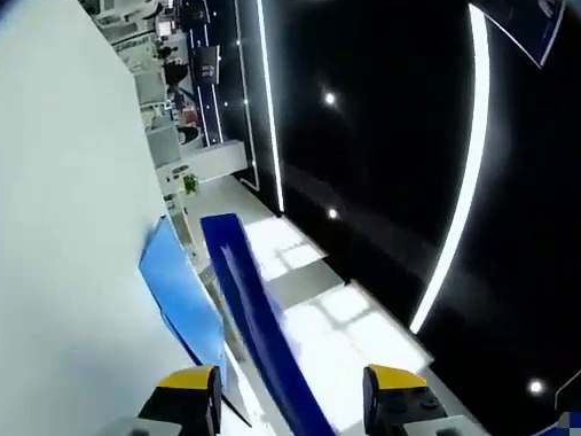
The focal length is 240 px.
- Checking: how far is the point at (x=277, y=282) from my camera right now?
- roughly 3.53 metres
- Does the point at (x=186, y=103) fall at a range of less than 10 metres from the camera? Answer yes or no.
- yes
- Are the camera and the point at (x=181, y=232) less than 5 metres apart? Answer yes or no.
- yes
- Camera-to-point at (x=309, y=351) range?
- roughly 2.51 metres
